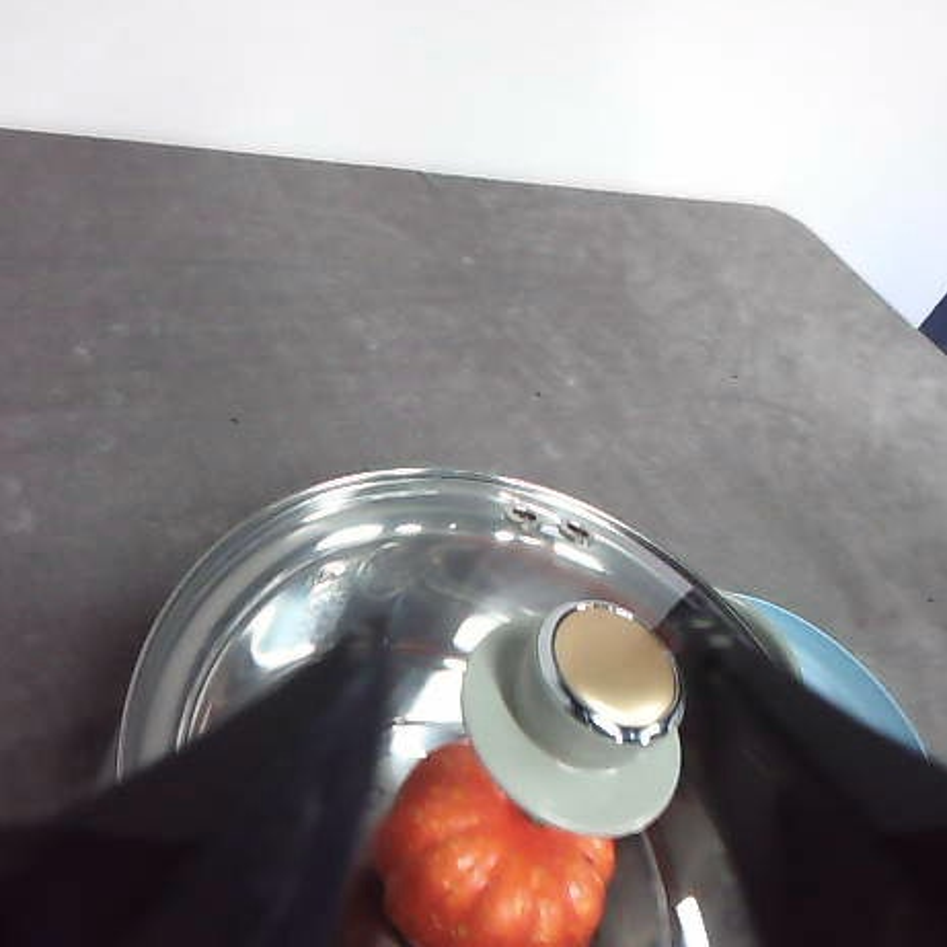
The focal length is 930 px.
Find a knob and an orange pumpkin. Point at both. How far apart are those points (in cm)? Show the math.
Knob: pixel (596, 701), depth: about 24.7 cm
Orange pumpkin: pixel (485, 865), depth: about 29.6 cm
Difference across the image: about 7.2 cm
Depth difference = 29.6 - 24.7 = 4.9 cm
Straight-line distance = sqrt(difference across the image^2 + depth difference^2) = sqrt(7.2^2 + 4.9^2) = 8.7 cm
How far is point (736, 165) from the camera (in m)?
1.08
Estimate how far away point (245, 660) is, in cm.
30.5
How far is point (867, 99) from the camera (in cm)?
110.2
